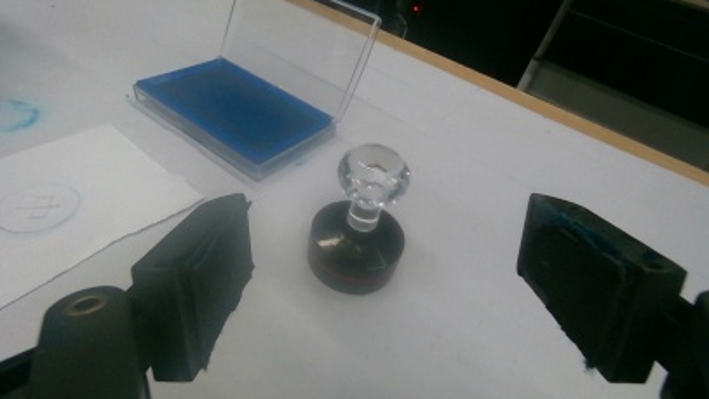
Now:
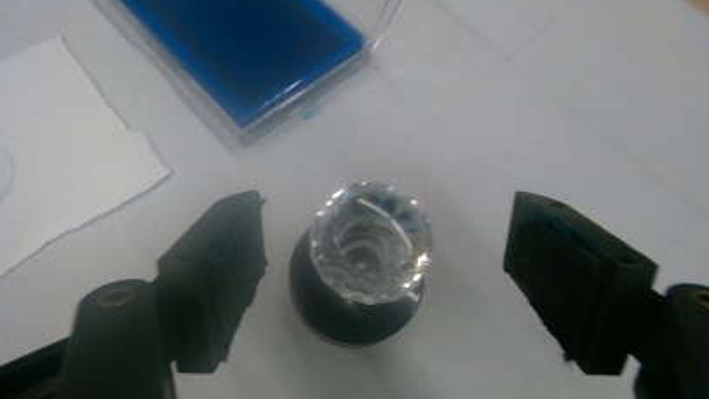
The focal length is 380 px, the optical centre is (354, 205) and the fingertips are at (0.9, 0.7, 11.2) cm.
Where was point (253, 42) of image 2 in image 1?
[257, 120]
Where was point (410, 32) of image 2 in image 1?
[358, 119]
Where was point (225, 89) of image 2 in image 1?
[243, 143]
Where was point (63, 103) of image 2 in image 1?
[116, 159]
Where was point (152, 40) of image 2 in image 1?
[184, 122]
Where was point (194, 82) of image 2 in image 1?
[218, 141]
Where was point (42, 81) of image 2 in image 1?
[99, 147]
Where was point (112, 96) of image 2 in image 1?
[154, 155]
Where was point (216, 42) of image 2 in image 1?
[232, 120]
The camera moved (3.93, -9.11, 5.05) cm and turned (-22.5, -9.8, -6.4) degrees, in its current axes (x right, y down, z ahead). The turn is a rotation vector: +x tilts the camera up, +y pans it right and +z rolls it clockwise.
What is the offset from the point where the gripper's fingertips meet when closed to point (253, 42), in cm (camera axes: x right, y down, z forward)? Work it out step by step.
Match in image 1: (257, 120)
Lens distortion: small
With the camera's turn undone = (257, 120) rotated by (22.5, 9.8, 6.4) degrees = (334, -66)
Parallax in y = -66 - 42 = -108 px
Pixels from centre = -66 - 205 = -271 px
Depth = (focal length * move down - pixels from centre * move ahead) / parallax = (380 * (-9.11) - (-271) * 5.05) / (-108) = (-3461.8 - (-1368.55)) / (-108) = -2093.25 / (-108) = 19.4 cm
Right of the camera = (x - centre x) * depth / focal length = (253 - 354) * 19.4 / 380 = -5.2 cm
Down from the camera = (y - centre y) * depth / focal length = (42 - 205) * 19.4 / 380 = -8.3 cm
Offset = (right, down, depth) - fingertips = (-5.2, -8.3, 19.4) - (0.9, 0.7, 11.2) = (-6.1, -9.0, 8.2) cm
Between the fingers? no
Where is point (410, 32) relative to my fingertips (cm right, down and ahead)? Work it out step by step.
Match in image 1: (358, 119)
Lens distortion: small
With the camera's turn undone = (358, 119) rotated by (22.5, 9.8, 6.4) degrees = (453, -62)
Parallax in y = -62 - 32 = -94 px
Pixels from centre = -62 - 205 = -267 px
Depth = (focal length * move down - pixels from centre * move ahead) / parallax = (380 * (-9.11) - (-267) * 5.05) / (-94) = (-3461.8 - (-1348.35)) / (-94) = -2113.45 / (-94) = 22.5 cm
Right of the camera = (x - centre x) * depth / focal length = (410 - 354) * 22.5 / 380 = 3.3 cm
Down from the camera = (y - centre y) * depth / focal length = (32 - 205) * 22.5 / 380 = -10.2 cm
Offset = (right, down, depth) - fingertips = (3.3, -10.2, 22.5) - (0.9, 0.7, 11.2) = (2.4, -10.9, 11.3) cm
Between the fingers? no
